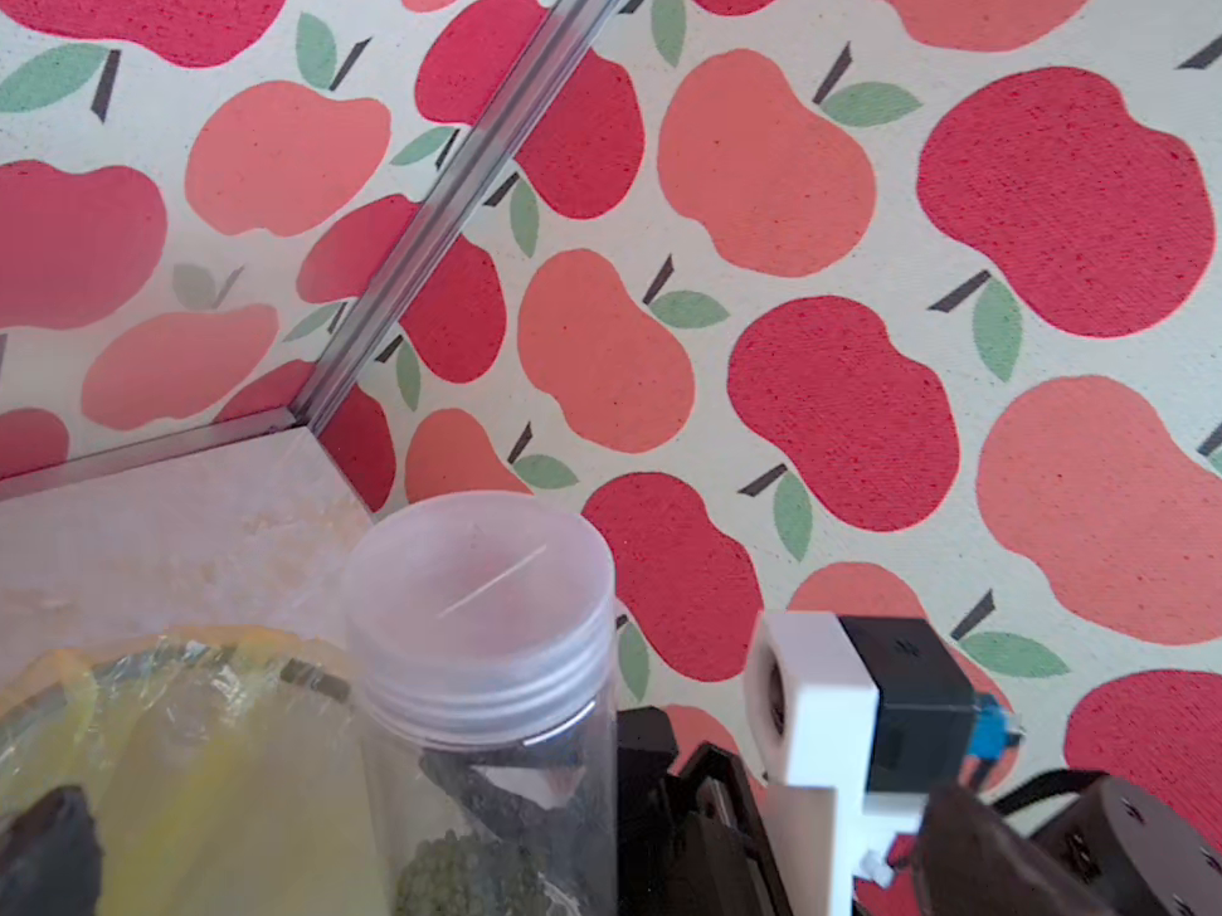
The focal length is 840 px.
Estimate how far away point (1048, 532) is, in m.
0.60
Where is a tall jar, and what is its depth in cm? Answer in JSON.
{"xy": [514, 878], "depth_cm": 18.2}
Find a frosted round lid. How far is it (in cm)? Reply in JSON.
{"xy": [480, 658], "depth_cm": 17.1}
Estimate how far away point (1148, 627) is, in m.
0.58
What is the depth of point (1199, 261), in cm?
54.5
